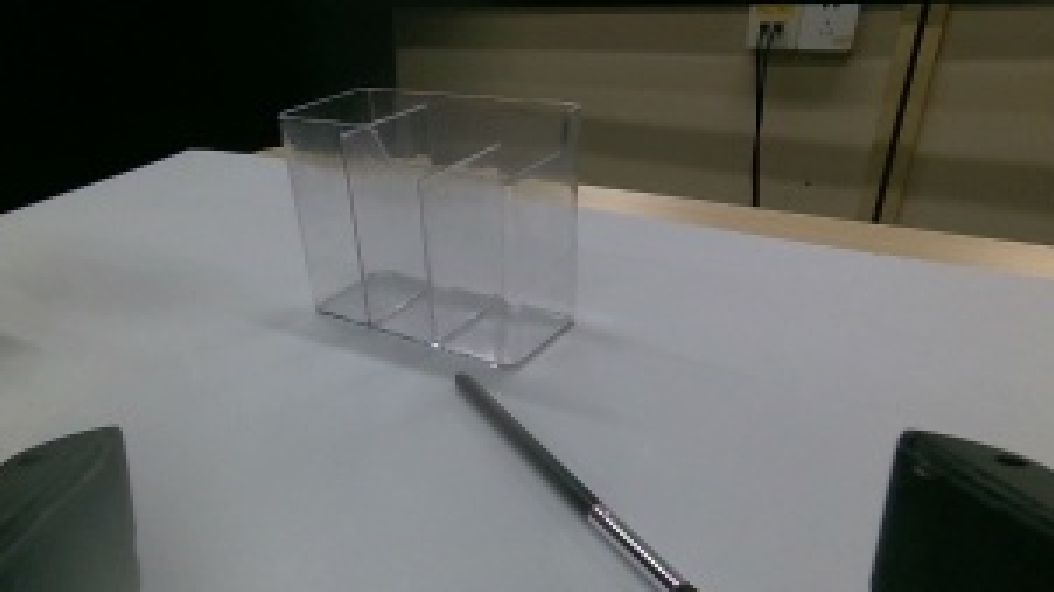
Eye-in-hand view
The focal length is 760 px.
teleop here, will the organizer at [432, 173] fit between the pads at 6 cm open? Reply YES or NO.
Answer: NO
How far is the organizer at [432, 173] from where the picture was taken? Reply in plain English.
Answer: It's about 30.3 cm away.
